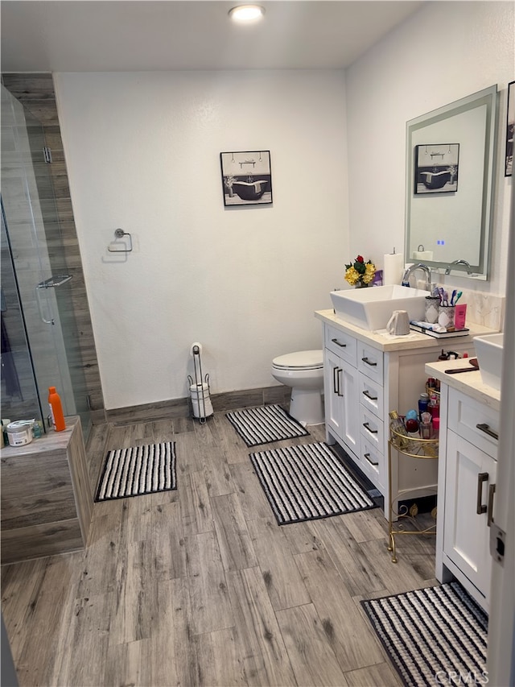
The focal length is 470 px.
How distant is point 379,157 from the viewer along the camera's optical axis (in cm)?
304

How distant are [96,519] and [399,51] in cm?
303

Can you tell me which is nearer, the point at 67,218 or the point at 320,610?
the point at 320,610

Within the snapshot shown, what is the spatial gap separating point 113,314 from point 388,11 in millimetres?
2508

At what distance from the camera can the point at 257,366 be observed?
376 centimetres

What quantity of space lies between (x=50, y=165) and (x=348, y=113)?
2.13 m

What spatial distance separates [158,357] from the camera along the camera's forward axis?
11.7 feet

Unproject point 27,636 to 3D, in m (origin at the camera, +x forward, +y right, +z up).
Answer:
(1.70, -0.83, -1.06)

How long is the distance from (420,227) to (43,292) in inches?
84.6

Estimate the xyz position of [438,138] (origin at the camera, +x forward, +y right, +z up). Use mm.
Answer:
(2404, 925, 1047)

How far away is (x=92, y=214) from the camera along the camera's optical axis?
3271 mm

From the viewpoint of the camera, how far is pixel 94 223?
329 cm

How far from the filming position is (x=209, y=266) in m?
3.51

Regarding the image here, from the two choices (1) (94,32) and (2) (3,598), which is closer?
(2) (3,598)

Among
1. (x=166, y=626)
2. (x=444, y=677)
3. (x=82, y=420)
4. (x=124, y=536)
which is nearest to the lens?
(x=444, y=677)

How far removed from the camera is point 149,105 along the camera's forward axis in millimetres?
3197

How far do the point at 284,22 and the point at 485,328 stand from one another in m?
1.91

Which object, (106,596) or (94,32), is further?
(94,32)

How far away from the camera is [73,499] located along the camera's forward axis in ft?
6.95

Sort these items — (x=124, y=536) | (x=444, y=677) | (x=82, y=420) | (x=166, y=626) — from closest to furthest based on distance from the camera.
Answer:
(x=444, y=677)
(x=166, y=626)
(x=124, y=536)
(x=82, y=420)

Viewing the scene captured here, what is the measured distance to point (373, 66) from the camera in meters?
2.97

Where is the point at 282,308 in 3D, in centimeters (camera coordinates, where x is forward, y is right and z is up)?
(370, 20, 27)

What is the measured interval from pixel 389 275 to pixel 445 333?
87 centimetres
